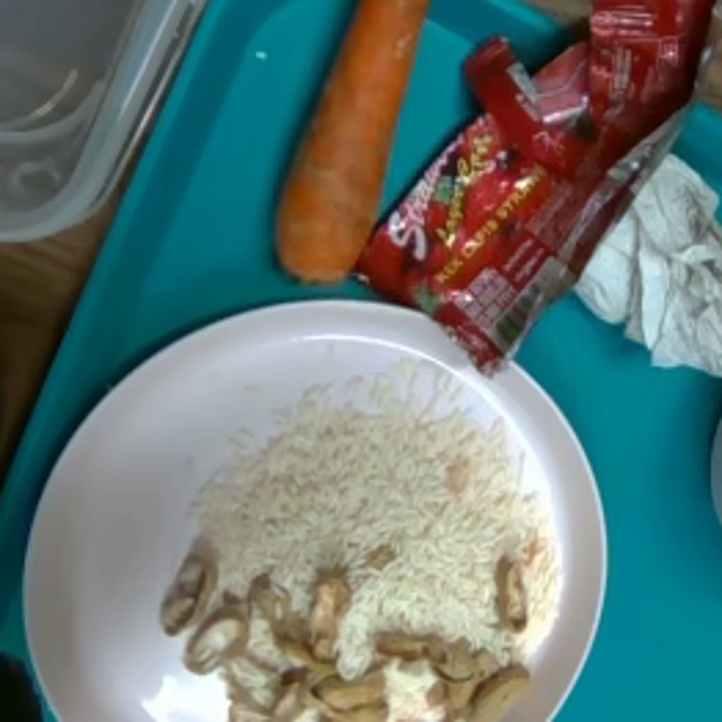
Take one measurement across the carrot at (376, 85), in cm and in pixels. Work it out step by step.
Real span ≈ 2.1 cm
Edges: (331, 73), (403, 92)
Span in pixels = √((403 − 331)² + (92 − 73)²) = 74 px
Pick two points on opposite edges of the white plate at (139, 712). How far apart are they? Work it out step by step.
Real span ≈ 18.7 cm
Edges: (26, 575), (604, 575)
Span in pixels = 604 − 26 = 578 px
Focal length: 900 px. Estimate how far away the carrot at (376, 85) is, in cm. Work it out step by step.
Distance from the camera = focal length × real span / span in pixels = 900 × 2.1 / 74 = 25.5 cm
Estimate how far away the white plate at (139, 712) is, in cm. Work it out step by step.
Distance from the camera = focal length × real span / span in pixels = 900 × 18.7 / 578 = 29.1 cm
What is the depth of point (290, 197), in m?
0.264
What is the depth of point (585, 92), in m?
0.272
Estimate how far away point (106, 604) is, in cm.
28.3
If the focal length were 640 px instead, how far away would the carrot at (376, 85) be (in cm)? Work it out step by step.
Distance from the camera = focal length × real span / span in pixels = 640 × 2.1 / 74 = 18.2 cm
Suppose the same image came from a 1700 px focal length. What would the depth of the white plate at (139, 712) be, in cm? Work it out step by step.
Distance from the camera = focal length × real span / span in pixels = 1700 × 18.7 / 578 = 55.0 cm
